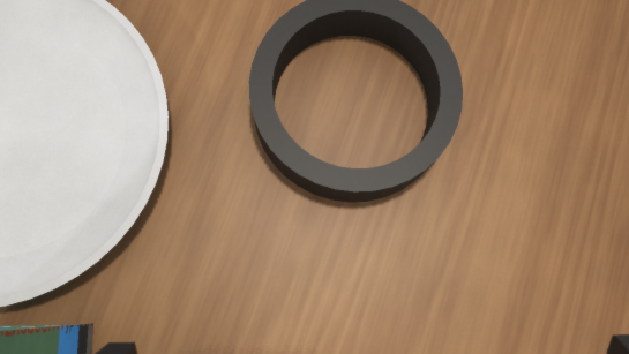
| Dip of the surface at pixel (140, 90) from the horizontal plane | 27 degrees |
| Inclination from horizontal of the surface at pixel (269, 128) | 0 degrees |
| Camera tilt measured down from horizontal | 76 degrees |
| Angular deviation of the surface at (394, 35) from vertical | 0 degrees |
